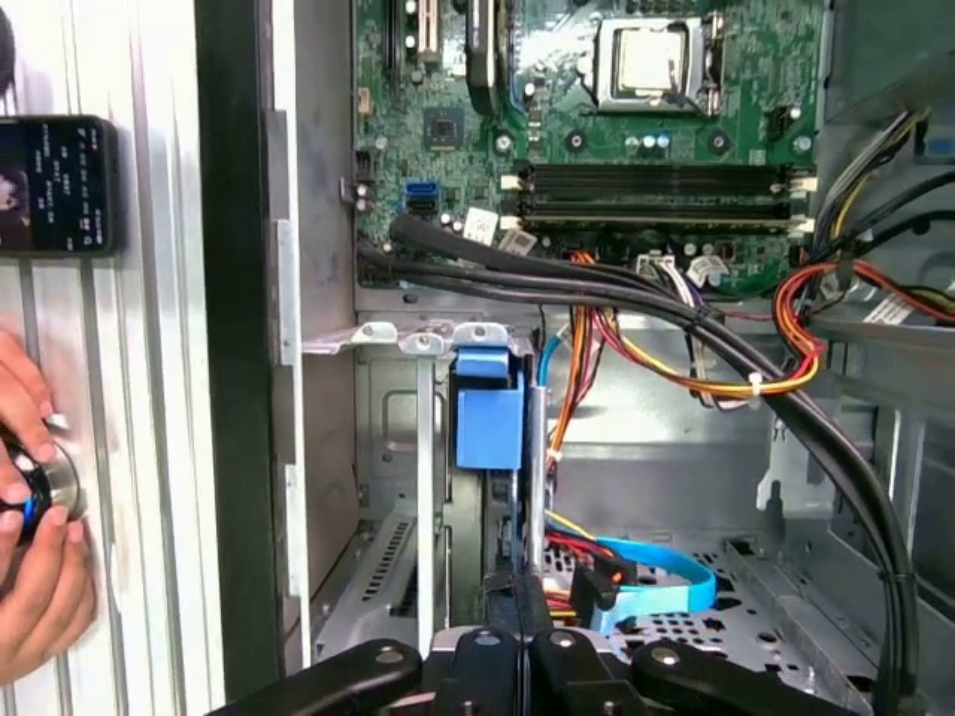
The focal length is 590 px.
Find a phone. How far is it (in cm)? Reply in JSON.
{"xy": [52, 185], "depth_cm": 33.6}
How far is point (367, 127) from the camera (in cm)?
31.8
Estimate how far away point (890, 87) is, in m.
0.261
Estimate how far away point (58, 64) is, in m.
0.342
